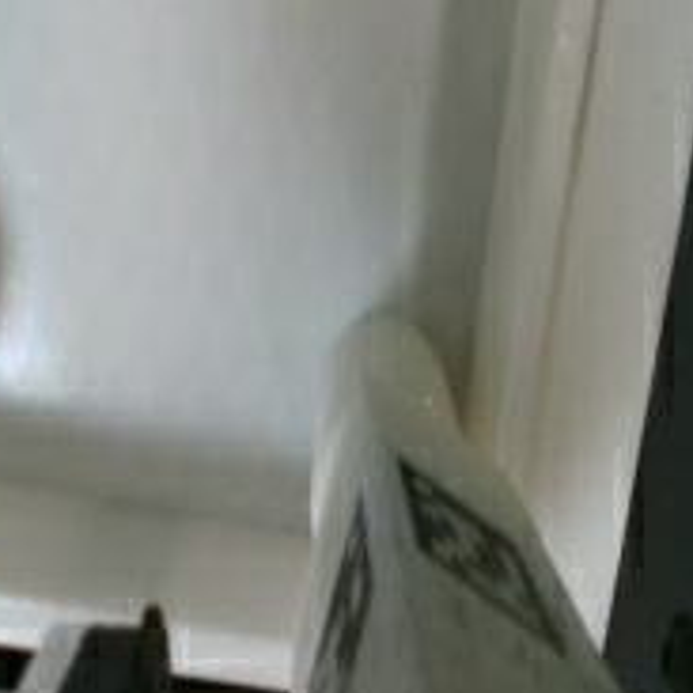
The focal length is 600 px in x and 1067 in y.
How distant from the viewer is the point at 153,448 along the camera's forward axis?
146mm

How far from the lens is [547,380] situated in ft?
0.382

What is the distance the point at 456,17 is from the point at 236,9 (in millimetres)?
47

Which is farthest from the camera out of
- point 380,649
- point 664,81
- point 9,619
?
point 9,619

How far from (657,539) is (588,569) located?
0.148 ft

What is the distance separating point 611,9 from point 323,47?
0.058m

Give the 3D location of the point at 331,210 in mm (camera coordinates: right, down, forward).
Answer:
(-3, -17, 136)

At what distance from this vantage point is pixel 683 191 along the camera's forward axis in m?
0.109

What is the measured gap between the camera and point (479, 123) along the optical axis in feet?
0.435

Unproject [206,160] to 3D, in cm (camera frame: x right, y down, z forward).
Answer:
(-3.1, -2.3, 13.3)

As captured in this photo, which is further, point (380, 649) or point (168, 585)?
point (168, 585)

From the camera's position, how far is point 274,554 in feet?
0.480

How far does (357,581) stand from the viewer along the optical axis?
76mm

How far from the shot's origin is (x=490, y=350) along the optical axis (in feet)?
0.421

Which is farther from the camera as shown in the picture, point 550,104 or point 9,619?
point 9,619

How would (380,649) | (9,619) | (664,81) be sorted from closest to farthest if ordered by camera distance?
(380,649) → (664,81) → (9,619)

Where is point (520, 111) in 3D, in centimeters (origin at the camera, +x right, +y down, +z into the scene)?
(3.6, -2.7, 12.1)

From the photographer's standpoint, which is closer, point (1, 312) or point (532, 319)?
point (532, 319)

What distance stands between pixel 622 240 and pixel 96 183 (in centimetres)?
10.9

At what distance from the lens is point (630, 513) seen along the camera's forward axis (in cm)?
15.6

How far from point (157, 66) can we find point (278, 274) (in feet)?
0.116

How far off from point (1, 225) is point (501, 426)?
0.110m

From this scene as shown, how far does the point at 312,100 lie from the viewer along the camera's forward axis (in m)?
0.131
